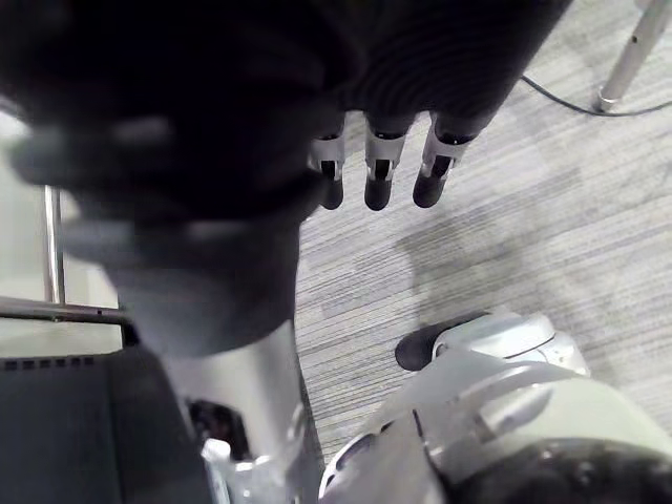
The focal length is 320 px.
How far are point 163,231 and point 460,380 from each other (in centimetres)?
18.4

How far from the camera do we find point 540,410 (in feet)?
0.479

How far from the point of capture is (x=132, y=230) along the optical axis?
0.207 feet

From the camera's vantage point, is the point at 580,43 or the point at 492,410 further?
the point at 580,43

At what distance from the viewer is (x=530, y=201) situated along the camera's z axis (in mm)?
559

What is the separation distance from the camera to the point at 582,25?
0.581m

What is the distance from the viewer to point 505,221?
56.4cm

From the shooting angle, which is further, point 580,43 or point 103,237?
point 580,43

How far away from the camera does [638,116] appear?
530 mm

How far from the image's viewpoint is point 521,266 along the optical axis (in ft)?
1.786

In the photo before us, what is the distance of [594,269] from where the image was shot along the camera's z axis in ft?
1.679

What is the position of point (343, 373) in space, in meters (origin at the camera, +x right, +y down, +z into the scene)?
(0.030, 0.212, 0.603)

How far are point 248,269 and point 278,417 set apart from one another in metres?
0.054

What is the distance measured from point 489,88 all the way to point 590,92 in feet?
2.286

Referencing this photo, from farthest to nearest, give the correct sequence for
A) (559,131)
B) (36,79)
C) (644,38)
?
(559,131), (644,38), (36,79)

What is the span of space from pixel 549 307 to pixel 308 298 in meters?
0.424

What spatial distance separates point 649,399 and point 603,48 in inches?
23.24

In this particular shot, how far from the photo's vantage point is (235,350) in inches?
3.34

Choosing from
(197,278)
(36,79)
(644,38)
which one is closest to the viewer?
(36,79)

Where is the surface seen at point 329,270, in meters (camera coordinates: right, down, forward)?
(0.002, 0.018, 0.653)

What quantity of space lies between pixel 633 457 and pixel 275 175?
164mm

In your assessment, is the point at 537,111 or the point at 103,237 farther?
the point at 537,111

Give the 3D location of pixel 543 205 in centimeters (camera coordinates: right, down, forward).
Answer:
(37.0, -9.7, 55.1)
